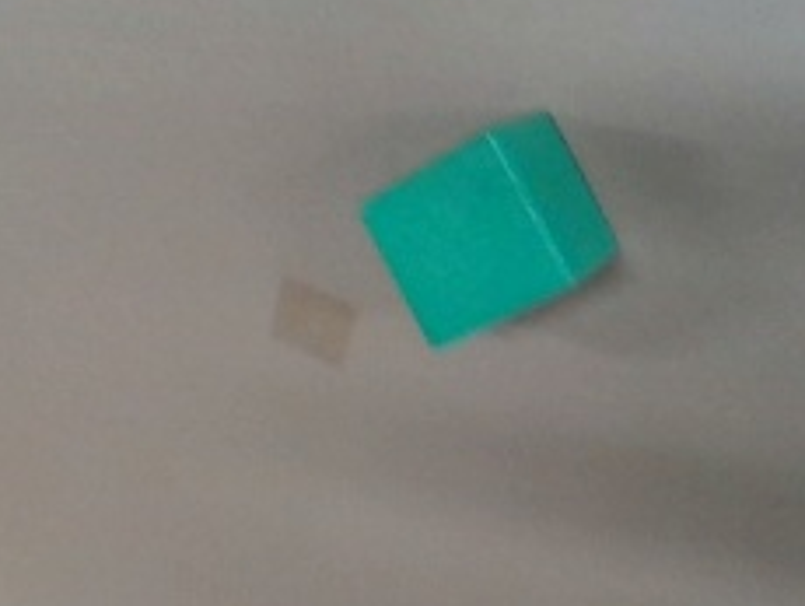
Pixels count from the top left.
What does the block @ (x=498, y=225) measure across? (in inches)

About 2.6 in.

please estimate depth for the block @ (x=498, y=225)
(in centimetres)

It's about 37.6 cm away.

